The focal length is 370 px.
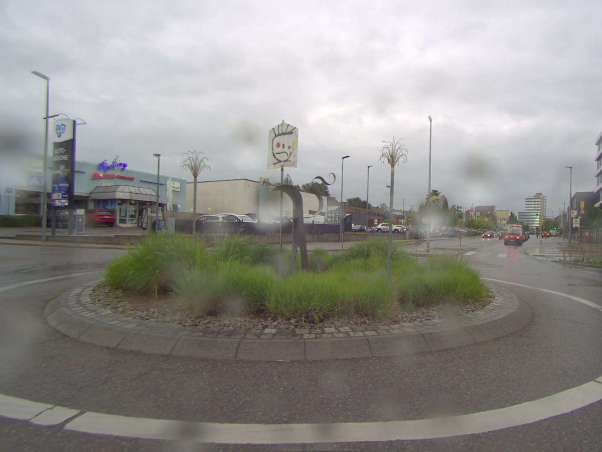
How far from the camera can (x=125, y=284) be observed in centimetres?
750

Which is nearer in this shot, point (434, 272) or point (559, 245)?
point (434, 272)

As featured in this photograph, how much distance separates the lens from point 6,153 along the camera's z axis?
32.2 metres

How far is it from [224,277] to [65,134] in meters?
20.9

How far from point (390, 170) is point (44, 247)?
16209 millimetres

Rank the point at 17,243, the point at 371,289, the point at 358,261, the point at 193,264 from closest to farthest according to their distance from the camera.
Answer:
the point at 371,289 → the point at 193,264 → the point at 358,261 → the point at 17,243

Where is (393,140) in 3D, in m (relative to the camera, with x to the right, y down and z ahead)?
(1.78, -1.57, 7.00)

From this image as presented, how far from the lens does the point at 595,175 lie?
17.6 m

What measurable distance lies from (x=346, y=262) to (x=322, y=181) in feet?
8.05

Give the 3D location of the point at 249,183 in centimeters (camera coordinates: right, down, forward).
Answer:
(-695, -556, 5106)

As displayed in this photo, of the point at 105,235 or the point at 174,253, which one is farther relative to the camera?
the point at 105,235

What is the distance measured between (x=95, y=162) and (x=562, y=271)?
4014 centimetres

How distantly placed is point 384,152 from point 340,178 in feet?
100

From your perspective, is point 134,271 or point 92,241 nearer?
point 134,271

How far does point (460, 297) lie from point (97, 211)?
111 ft

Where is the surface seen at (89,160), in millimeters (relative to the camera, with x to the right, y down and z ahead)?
(-20614, -6129, 37762)

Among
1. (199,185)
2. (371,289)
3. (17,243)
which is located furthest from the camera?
(199,185)

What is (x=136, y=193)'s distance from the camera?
36.3m

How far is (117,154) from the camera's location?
3997 centimetres

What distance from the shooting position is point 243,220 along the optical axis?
87.2ft

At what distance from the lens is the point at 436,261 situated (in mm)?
8075

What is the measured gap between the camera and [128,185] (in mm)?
35833

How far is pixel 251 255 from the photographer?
33.1ft
